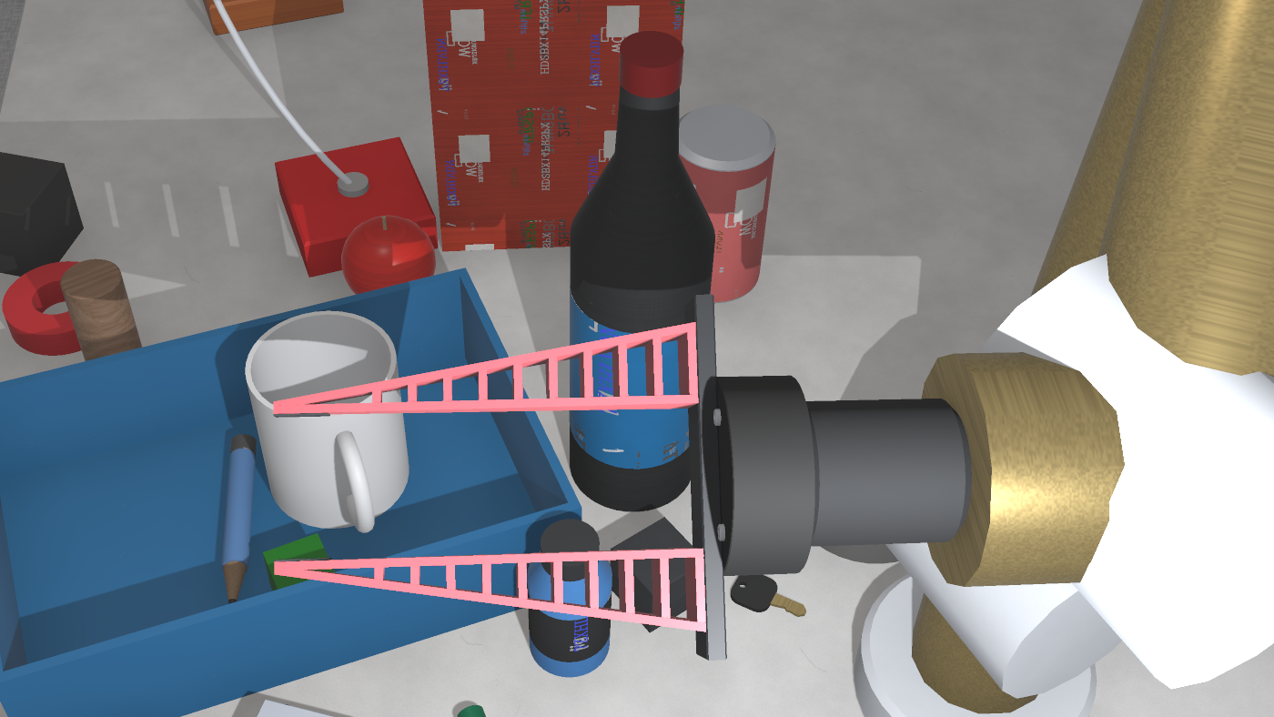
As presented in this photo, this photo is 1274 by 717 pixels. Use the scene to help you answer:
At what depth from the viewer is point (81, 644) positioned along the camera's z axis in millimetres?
824

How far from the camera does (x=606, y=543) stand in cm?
88.7

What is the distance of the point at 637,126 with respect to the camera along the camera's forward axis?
2.391 feet

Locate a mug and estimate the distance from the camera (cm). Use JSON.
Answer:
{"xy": [336, 441], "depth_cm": 82.8}

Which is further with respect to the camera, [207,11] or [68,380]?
[207,11]

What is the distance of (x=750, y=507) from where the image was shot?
434mm

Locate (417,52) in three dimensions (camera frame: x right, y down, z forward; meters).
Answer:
(-0.176, -0.245, 1.219)

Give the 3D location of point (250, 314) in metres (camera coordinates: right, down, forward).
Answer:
(-0.255, -0.029, 1.008)

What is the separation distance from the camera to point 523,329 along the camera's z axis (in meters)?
1.006

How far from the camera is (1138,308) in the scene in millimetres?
458

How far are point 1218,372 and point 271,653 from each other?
20.56 inches

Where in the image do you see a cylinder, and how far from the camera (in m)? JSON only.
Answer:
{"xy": [99, 308], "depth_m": 0.901}

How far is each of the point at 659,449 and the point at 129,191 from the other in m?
0.469

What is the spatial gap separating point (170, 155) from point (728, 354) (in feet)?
1.461

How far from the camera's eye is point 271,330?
0.859 metres

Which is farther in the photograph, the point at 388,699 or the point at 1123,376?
the point at 388,699

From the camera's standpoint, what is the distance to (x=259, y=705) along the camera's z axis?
0.806 m

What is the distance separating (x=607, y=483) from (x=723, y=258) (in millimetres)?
189
